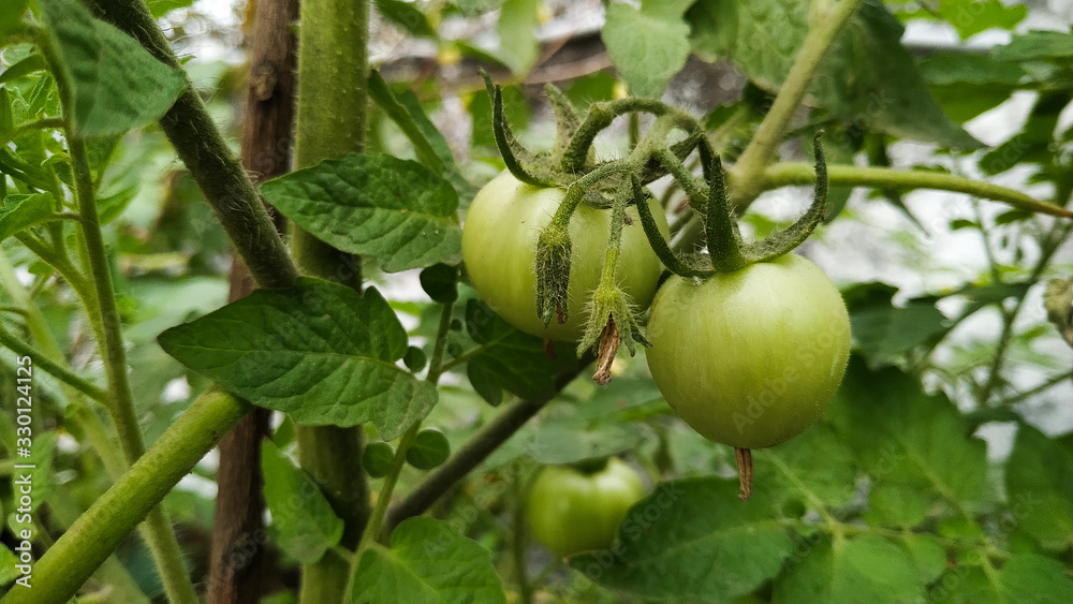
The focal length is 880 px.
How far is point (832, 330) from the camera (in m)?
0.189
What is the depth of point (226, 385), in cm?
18.9
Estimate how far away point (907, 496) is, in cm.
26.5
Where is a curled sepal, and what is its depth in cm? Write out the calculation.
Position in the image: (802, 223)
Endpoints: (767, 261), (822, 131)
Apparent size = sqrt((822 - 767)^2 + (261 - 131)^2) = 141 px
Real size: about 3.1 cm
Distance = focal length * real size / apparent size = 880 * 3.1 / 141 = 19.3 cm
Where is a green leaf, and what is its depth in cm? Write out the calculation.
Position in the image: (310, 356)
Endpoints: (166, 330), (435, 388)
Apparent size = sqrt((435 - 166)^2 + (388 - 330)^2) = 275 px
Real size: about 6.4 cm
Distance = focal length * real size / apparent size = 880 * 6.4 / 275 = 20.5 cm
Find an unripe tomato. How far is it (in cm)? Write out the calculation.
Position in the image: (516, 253)
Endpoints: (462, 238), (658, 275)
Apparent size = sqrt((658 - 462)^2 + (275 - 238)^2) = 199 px
Real size: about 4.6 cm
Distance = focal length * real size / apparent size = 880 * 4.6 / 199 = 20.3 cm
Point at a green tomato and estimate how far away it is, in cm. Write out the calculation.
Position in the image: (749, 351)
Endpoints: (652, 374), (848, 325)
Apparent size = sqrt((848 - 652)^2 + (374 - 325)^2) = 202 px
Real size: about 4.4 cm
Distance = focal length * real size / apparent size = 880 * 4.4 / 202 = 19.2 cm
